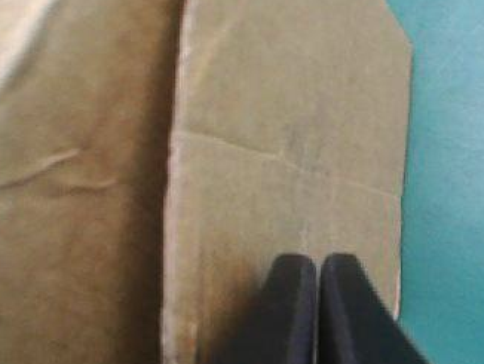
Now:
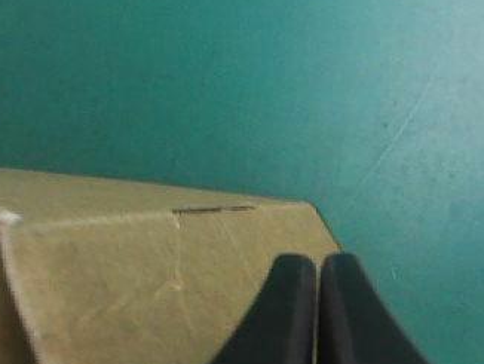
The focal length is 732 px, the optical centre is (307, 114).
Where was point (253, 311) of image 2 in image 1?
on the gripper
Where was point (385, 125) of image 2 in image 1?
out of view
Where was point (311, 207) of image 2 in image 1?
[411, 48]
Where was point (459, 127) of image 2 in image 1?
out of view
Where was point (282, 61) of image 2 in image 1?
out of view
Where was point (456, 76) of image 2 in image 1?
out of view
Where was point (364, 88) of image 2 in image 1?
out of view
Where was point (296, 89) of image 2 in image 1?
out of view
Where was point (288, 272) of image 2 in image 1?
on the gripper
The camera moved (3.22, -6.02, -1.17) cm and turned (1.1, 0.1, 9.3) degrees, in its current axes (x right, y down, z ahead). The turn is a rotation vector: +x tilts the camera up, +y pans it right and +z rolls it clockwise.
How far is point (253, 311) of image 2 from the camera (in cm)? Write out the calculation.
In image 1: it moves with the camera, so can't triangulate
Depth: about 9.8 cm
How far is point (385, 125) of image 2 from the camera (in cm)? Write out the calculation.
In image 1: out of view, so can't triangulate
Depth: about 28.3 cm
